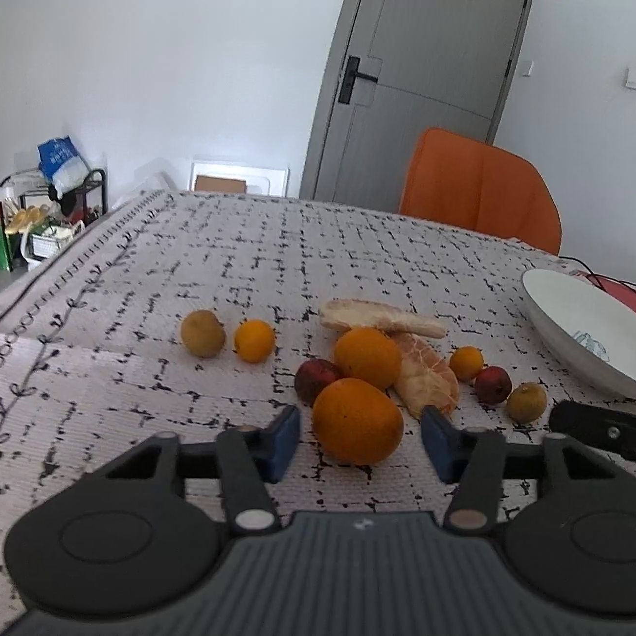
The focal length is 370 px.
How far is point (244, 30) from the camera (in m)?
1.112
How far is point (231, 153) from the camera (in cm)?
144.2
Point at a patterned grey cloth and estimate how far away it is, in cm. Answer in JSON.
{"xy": [84, 370], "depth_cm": 15.9}
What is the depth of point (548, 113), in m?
1.180
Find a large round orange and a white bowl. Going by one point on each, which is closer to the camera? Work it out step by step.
Large round orange: pixel (356, 422), depth ≈ 15.3 cm
White bowl: pixel (606, 343), depth ≈ 33.3 cm
Depths: 15.3 < 33.3
Closer: large round orange
